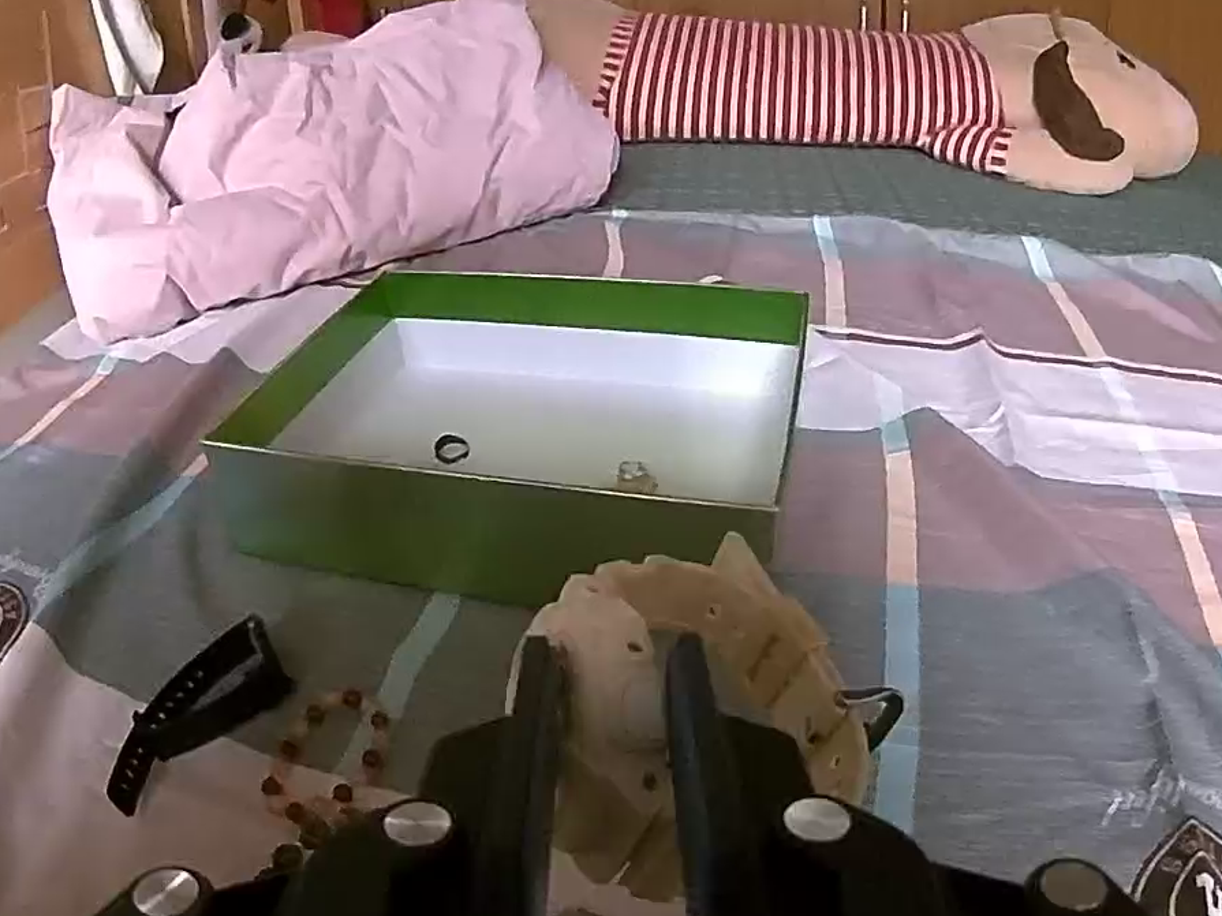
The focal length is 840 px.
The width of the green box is 0.304 metres.
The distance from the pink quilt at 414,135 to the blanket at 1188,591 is 0.697 metres.
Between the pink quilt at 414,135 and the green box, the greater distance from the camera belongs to the pink quilt.
